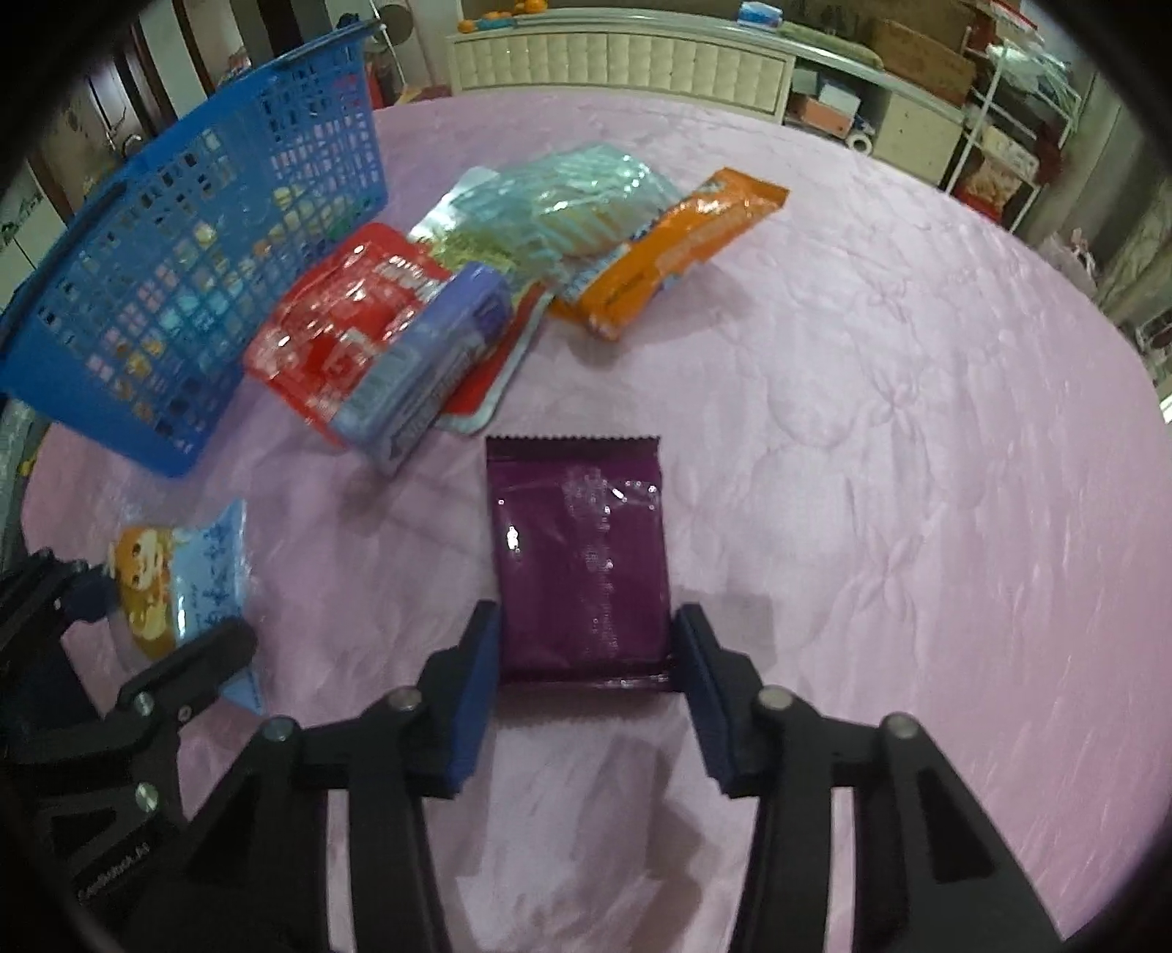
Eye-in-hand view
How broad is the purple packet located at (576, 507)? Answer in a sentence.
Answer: I'd say 0.045 m.
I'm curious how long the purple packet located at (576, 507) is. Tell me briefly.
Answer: around 0.067 m
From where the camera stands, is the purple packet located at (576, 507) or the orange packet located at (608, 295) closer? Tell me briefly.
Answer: Closer: the purple packet
